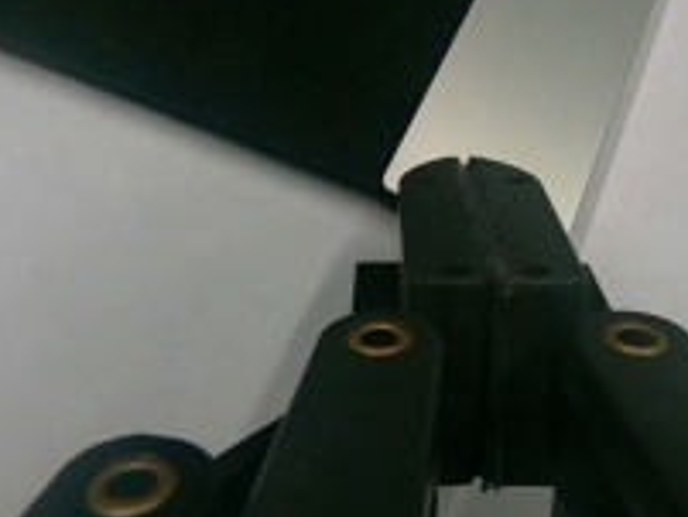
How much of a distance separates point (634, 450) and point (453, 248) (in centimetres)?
3.3

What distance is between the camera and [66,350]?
0.107 m

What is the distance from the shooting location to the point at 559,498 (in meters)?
0.081

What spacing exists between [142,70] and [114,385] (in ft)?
0.171

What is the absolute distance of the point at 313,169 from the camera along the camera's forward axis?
0.118m

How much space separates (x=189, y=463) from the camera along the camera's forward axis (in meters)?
0.063

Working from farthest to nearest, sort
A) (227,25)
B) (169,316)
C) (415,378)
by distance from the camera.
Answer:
(227,25)
(169,316)
(415,378)

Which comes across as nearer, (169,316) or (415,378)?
(415,378)

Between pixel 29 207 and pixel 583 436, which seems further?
pixel 29 207

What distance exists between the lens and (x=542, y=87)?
125 millimetres

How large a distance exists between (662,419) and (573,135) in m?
0.069

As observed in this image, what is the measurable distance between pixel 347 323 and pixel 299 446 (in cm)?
1.9

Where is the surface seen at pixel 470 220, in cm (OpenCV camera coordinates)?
(1.6, -0.5, 9.1)

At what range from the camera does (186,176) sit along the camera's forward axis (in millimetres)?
118

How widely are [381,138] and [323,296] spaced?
2.5 cm

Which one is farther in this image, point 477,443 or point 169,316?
point 169,316

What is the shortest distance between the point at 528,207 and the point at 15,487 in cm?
7.5

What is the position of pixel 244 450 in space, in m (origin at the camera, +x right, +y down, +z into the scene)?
(-0.009, 0.017, 0.069)

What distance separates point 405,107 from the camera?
113 millimetres

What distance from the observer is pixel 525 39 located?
0.423 ft

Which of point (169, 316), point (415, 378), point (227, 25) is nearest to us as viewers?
point (415, 378)

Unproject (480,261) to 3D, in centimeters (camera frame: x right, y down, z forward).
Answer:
(1.5, 0.0, 8.2)

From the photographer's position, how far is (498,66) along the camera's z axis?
12.5cm
